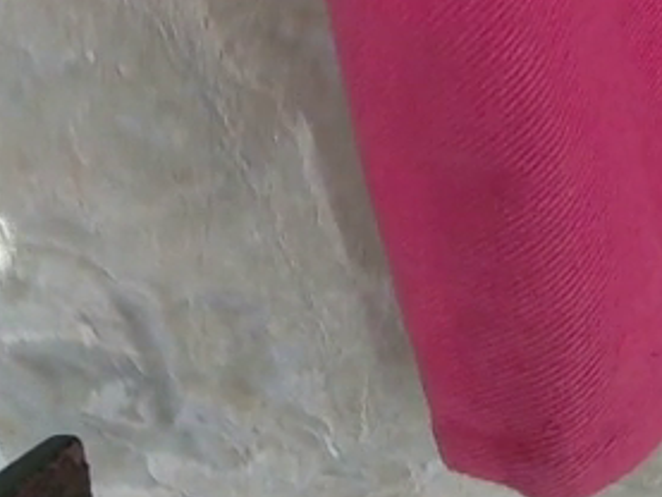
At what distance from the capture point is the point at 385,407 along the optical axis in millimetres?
218

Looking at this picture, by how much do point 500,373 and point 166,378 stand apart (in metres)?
0.07

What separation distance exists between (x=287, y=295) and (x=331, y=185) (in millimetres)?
25

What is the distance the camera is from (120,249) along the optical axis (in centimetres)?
19.2

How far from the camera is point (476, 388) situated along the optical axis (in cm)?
16.9

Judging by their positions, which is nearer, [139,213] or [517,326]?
[517,326]

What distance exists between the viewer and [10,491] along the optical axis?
0.278ft

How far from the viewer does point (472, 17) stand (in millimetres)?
139

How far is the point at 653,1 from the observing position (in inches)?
7.14

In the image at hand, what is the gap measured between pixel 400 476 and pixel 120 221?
8.9 centimetres

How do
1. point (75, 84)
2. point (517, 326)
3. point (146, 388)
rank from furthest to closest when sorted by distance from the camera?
1. point (146, 388)
2. point (75, 84)
3. point (517, 326)

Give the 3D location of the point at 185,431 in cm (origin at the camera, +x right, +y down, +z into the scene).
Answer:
(-3.0, 3.8, 20.9)

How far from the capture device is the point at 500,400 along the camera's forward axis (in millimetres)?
167

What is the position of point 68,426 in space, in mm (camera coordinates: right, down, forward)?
(-53, 36, 203)

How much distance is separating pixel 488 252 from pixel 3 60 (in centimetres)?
9.5

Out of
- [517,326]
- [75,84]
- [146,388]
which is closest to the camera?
[517,326]

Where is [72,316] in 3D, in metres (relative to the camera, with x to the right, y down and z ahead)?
(-0.051, 0.013, 0.195)

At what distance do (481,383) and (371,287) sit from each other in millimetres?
46

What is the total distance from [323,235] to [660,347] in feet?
0.24

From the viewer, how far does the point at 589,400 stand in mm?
163

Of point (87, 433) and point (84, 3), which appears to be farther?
point (87, 433)

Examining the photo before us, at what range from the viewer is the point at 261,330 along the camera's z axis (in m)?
0.20

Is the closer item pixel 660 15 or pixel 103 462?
pixel 660 15
